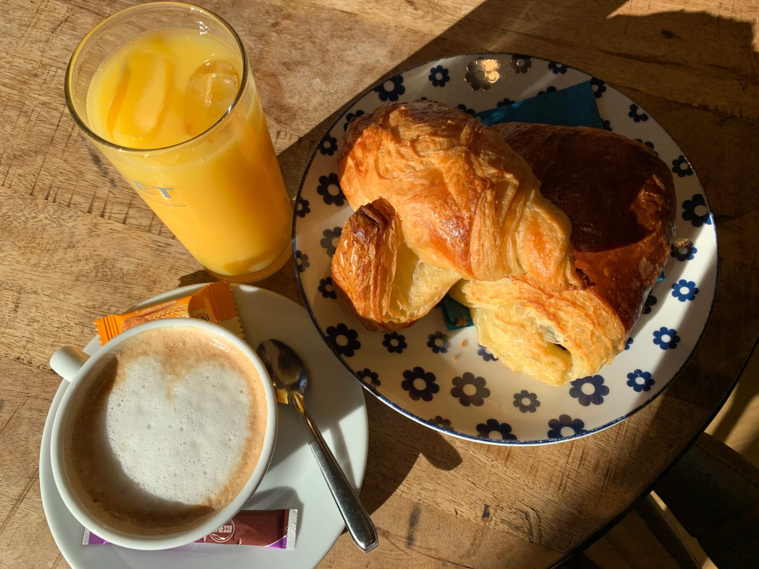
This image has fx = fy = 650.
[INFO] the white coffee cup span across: 10.2 cm
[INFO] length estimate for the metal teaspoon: 11.2 cm
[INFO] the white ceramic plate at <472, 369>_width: 21.6 cm
